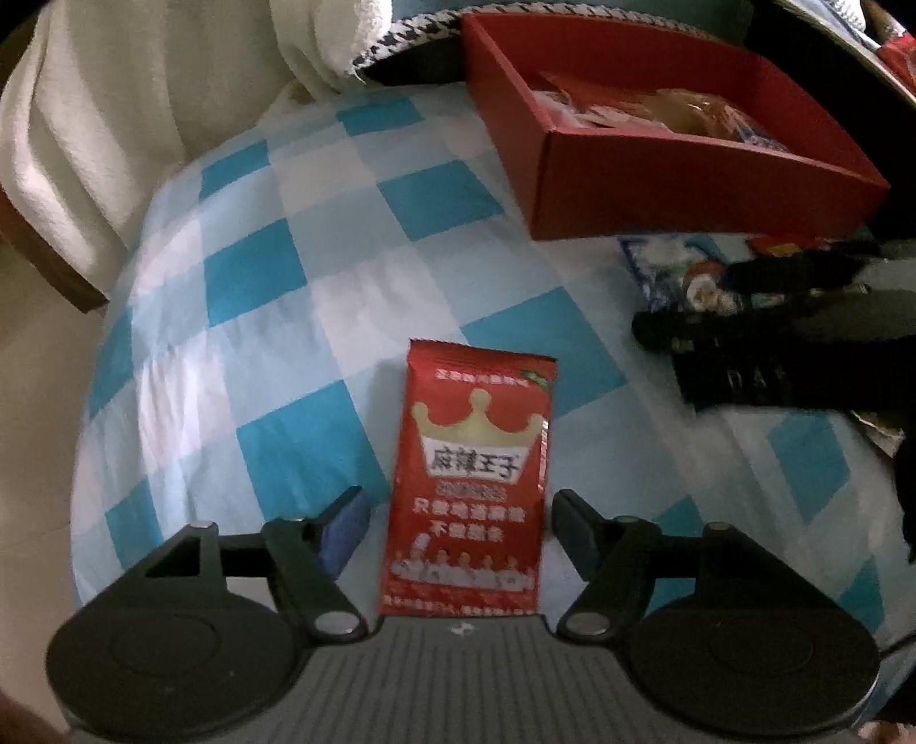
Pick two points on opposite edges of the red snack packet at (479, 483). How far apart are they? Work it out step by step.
Physical span ≈ 5.3 cm
Endpoints: (394, 476), (545, 490)
Span in the image = √((545 - 394)² + (490 - 476)²) = 152 px
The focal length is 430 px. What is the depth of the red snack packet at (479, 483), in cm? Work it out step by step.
Depth = focal length × physical span / span in the image = 430 × 5.3 / 152 = 15.0 cm
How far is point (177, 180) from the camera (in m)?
0.242
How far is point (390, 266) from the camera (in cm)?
19.7
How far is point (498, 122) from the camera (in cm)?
20.8
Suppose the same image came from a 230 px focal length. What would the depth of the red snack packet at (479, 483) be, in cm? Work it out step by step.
Depth = focal length × physical span / span in the image = 230 × 5.3 / 152 = 8.0 cm
